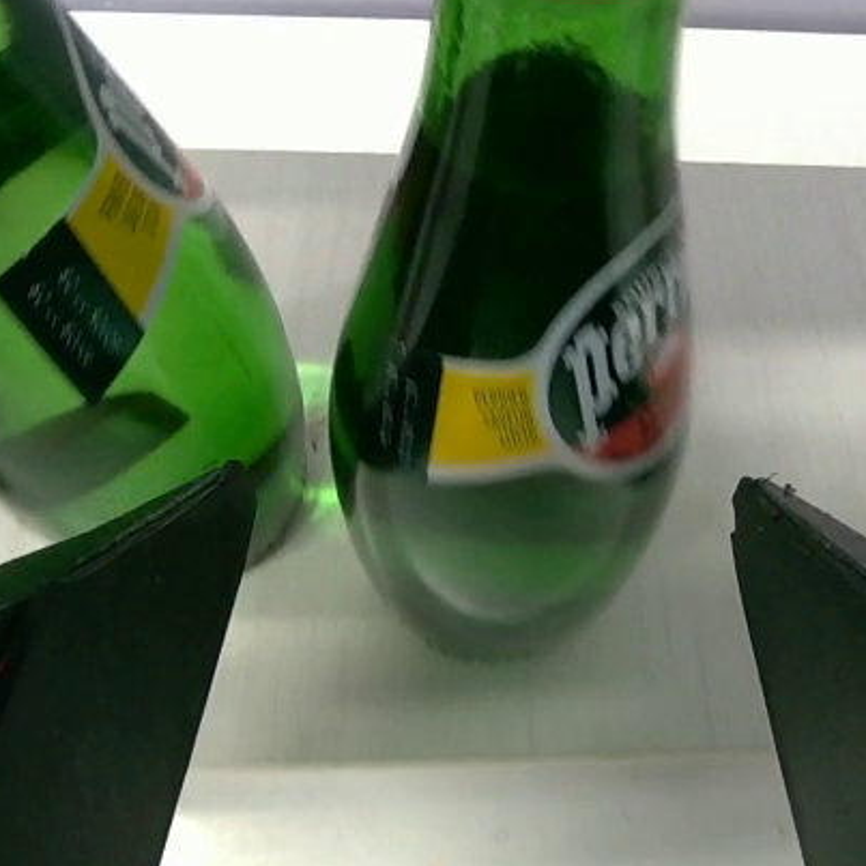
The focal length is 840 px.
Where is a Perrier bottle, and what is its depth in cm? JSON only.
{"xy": [510, 381], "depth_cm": 10.8}
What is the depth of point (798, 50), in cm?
44.1
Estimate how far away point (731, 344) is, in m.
0.26
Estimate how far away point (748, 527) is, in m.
0.14
